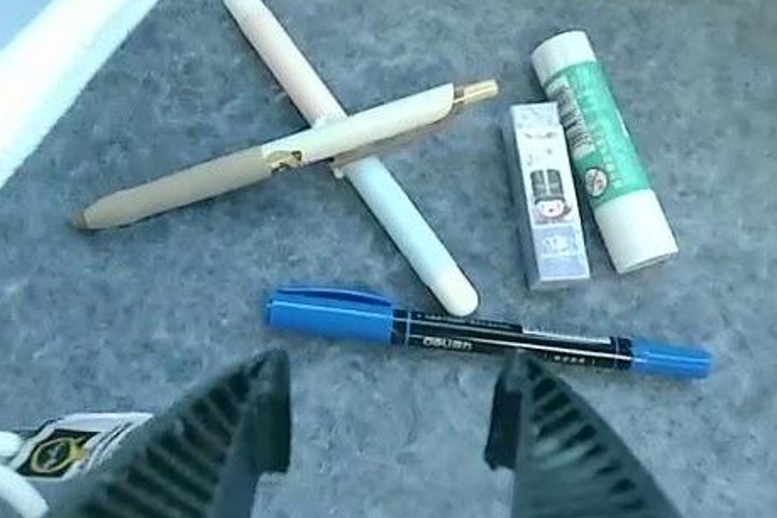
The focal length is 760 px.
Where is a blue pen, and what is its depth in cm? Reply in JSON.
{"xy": [481, 334], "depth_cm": 23.7}
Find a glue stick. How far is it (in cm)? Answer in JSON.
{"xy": [610, 151], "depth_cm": 24.6}
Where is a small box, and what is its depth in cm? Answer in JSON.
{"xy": [545, 195], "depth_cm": 24.4}
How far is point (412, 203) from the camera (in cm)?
25.0
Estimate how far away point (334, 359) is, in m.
0.24
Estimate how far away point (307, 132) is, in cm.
24.6
